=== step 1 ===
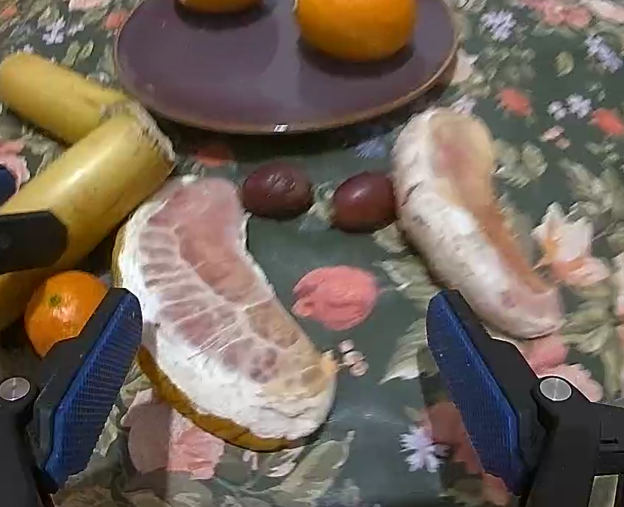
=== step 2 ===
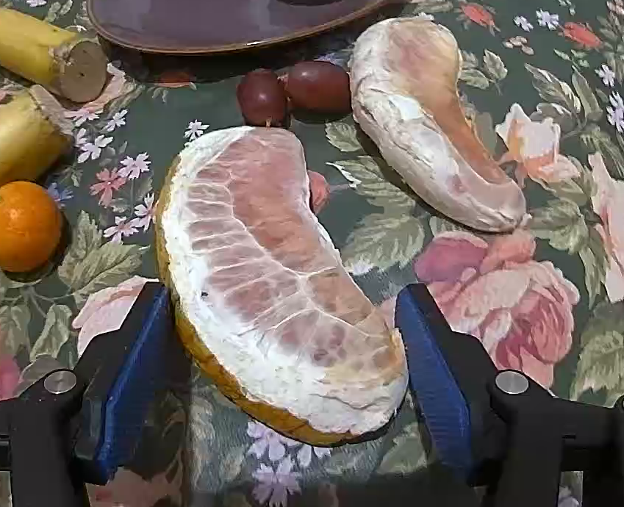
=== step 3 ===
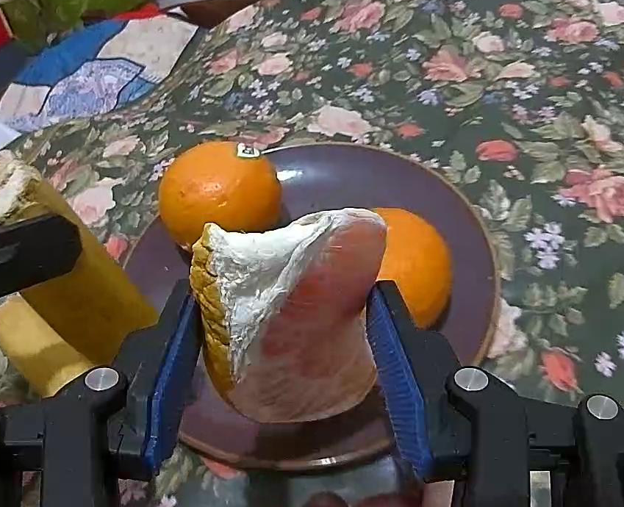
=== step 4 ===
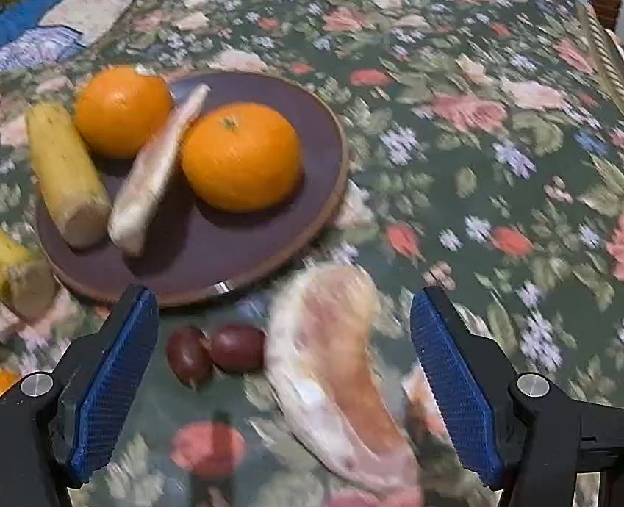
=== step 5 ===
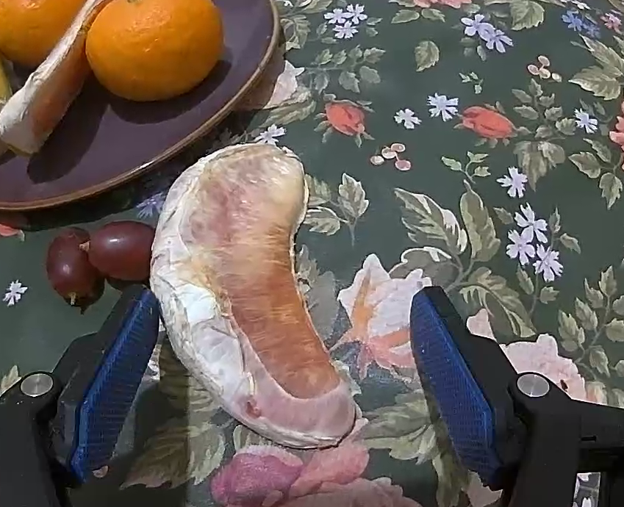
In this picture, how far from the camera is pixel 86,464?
66 mm
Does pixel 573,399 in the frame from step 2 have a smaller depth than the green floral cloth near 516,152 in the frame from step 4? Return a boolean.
true
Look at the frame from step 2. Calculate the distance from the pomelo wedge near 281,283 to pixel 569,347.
90 mm
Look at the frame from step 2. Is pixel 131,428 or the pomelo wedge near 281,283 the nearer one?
pixel 131,428
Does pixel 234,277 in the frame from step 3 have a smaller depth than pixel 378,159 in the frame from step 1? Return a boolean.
true
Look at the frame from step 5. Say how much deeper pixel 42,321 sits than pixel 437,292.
25 mm
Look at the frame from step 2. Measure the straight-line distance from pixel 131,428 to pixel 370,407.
53 mm
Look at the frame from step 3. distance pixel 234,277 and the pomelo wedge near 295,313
19 mm
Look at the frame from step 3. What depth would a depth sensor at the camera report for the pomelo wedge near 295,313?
110 mm
